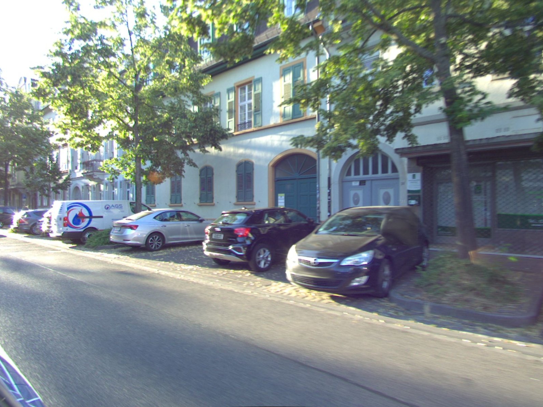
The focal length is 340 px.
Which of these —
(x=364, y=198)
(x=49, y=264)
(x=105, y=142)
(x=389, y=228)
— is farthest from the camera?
(x=105, y=142)

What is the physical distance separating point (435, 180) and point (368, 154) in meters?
4.78

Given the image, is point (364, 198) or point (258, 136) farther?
point (258, 136)

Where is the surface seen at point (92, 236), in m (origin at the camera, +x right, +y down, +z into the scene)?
(-7.74, 1.41, 14.67)

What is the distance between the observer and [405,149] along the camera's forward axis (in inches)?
401

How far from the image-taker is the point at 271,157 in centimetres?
1593

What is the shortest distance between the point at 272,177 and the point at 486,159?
871 centimetres

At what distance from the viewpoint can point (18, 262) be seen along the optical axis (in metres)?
10.1

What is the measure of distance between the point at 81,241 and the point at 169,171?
4.63m

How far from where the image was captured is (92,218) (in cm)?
1474

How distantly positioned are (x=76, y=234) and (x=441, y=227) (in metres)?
14.1

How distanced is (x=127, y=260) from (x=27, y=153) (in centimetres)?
2877

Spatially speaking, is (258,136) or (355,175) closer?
(355,175)

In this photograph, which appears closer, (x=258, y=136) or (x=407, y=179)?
(x=407, y=179)

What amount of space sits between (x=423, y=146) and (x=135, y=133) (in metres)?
13.1

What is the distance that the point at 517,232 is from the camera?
947cm

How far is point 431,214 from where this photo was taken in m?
11.4

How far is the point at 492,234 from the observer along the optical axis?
10438mm

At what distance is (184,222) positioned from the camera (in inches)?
506

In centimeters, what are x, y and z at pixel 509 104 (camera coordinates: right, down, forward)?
(405, -164, 573)

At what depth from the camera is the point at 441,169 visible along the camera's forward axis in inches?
455

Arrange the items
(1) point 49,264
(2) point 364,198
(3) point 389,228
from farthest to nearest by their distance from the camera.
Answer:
(2) point 364,198 > (1) point 49,264 > (3) point 389,228

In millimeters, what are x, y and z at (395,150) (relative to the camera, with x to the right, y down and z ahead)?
(3821, -1574, 10354)
